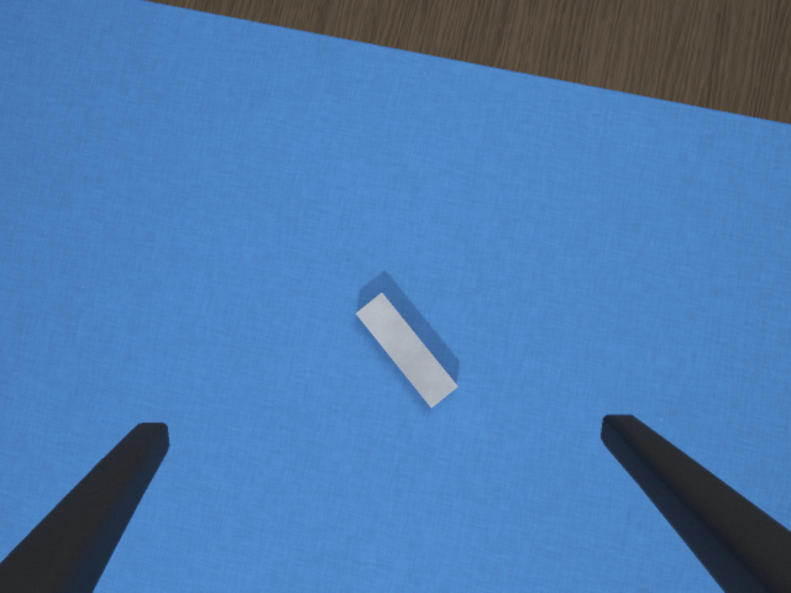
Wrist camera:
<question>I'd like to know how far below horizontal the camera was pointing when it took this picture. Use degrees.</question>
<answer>84</answer>
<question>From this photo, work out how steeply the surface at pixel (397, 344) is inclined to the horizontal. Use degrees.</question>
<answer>0</answer>
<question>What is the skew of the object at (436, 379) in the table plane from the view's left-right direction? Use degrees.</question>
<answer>51</answer>
